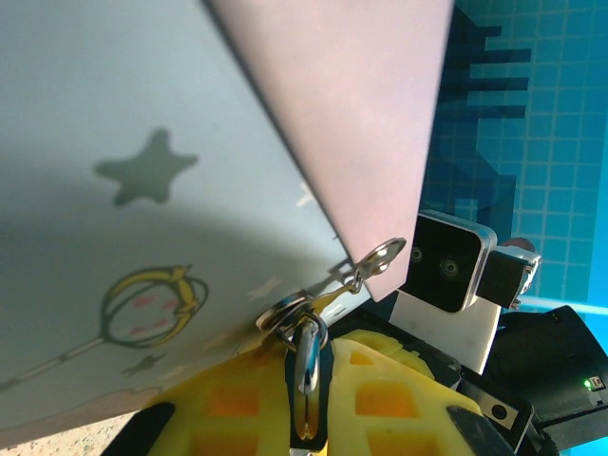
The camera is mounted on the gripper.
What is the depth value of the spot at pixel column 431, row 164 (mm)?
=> 607 millimetres.
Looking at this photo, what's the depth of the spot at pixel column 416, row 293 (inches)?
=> 7.3 inches.
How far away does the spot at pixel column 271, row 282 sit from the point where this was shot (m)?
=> 0.065 metres.
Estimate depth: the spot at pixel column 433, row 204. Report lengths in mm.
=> 608 millimetres.
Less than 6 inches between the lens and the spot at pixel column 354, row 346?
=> Yes.
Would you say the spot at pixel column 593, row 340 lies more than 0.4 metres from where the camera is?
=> No.
